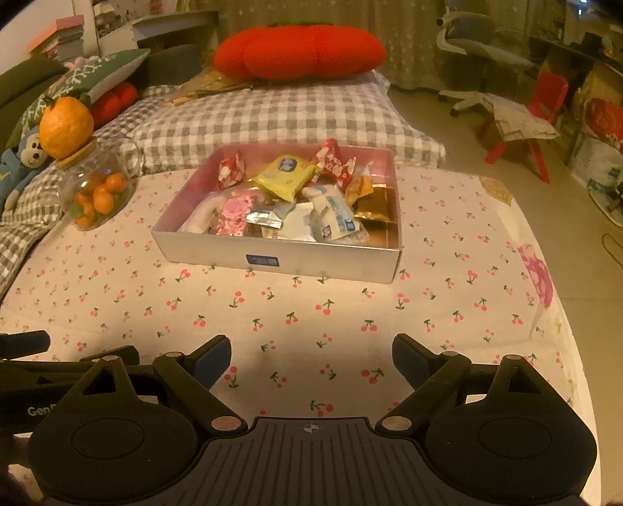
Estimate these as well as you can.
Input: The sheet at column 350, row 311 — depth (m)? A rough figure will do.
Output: Approximately 0.26 m.
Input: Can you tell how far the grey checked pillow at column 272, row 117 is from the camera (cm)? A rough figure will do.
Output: Approximately 42 cm.
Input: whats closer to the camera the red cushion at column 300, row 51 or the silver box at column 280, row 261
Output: The silver box.
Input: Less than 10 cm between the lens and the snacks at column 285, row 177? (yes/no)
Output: No.
